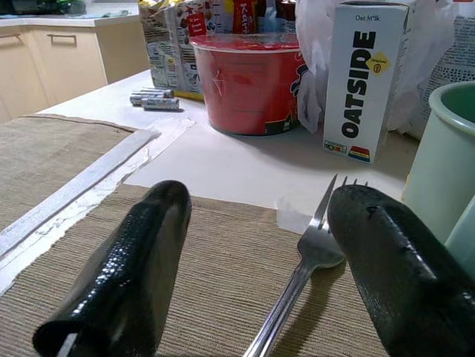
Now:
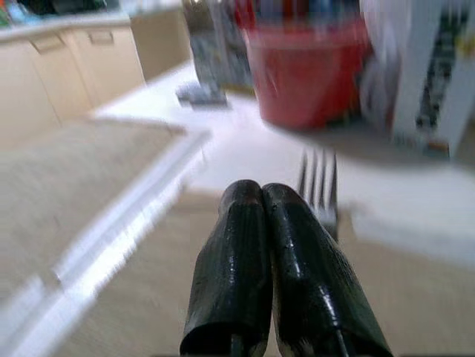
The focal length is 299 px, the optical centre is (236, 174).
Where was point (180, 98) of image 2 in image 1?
[133, 100]
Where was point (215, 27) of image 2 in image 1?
[170, 34]
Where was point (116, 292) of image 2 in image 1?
[35, 277]
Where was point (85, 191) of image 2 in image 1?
[19, 183]
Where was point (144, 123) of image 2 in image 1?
[92, 122]
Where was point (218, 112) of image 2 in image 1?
[169, 115]
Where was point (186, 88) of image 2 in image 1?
[141, 91]
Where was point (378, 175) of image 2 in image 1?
[306, 175]
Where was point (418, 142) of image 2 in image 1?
[344, 148]
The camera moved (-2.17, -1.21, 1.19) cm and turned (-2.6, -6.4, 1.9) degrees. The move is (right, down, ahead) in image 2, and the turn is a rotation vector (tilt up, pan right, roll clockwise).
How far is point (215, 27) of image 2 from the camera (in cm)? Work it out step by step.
Same point in image 1: (170, 34)
Lens distortion: small
Corrected for the turn = (170, 34) rotated by (2.6, 6.4, -1.9) degrees = (198, 22)
Shift in x = 198 - 215 = -17 px
Pixels from centre = 198 - 236 = -38 px
Depth = (focal length × move right - pixels from centre × move ahead) / shift = (299 × (-2.17) - (-38) × 1.19) / (-17) = (-648.83 - (-45.22)) / (-17) = -603.61 / (-17) = 35.5 cm
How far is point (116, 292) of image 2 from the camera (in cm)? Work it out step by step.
Same point in image 1: (35, 277)
Lens distortion: small
Corrected for the turn = (35, 277) rotated by (2.6, 6.4, -1.9) degrees = (86, 262)
Shift in x = 86 - 116 = -30 px
Pixels from centre = 86 - 236 = -150 px
Depth = (focal length × move right - pixels from centre × move ahead) / shift = (299 × (-2.17) - (-150) × 1.19) / (-30) = (-648.83 - (-178.5)) / (-30) = -470.33 / (-30) = 15.7 cm
